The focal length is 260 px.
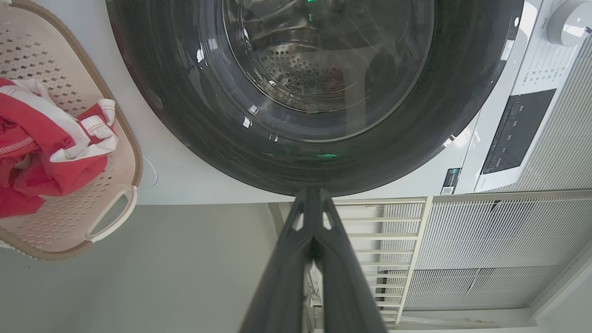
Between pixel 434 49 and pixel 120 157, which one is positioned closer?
pixel 434 49

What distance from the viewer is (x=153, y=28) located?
1.077 feet

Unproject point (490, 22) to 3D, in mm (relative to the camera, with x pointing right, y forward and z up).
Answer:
(208, 257, 155)

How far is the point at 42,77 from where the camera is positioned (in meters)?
0.373

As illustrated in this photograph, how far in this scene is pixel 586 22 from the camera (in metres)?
0.278

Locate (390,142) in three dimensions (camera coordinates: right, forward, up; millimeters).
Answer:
(148, 395, 38)

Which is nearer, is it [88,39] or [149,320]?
[88,39]

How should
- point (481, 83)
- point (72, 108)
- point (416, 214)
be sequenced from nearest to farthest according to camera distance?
point (481, 83), point (72, 108), point (416, 214)

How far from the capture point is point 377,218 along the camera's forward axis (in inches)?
68.28

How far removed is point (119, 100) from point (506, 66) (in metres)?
0.553

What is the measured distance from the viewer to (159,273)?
2.407 ft

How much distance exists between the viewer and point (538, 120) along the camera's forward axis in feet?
1.120

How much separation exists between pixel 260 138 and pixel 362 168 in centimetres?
17.6

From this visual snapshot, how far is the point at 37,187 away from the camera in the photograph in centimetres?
32.2

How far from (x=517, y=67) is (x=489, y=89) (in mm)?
66

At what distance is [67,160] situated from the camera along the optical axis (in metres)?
0.305

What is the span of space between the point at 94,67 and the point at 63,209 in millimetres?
235

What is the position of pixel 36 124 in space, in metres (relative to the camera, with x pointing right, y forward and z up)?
(-0.312, 0.315, 0.050)

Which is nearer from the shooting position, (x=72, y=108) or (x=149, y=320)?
(x=72, y=108)

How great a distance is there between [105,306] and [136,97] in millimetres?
461

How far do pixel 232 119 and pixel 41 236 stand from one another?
32.9 centimetres

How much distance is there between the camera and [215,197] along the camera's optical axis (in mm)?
484

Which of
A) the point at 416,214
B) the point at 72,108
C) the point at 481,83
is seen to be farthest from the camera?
the point at 416,214
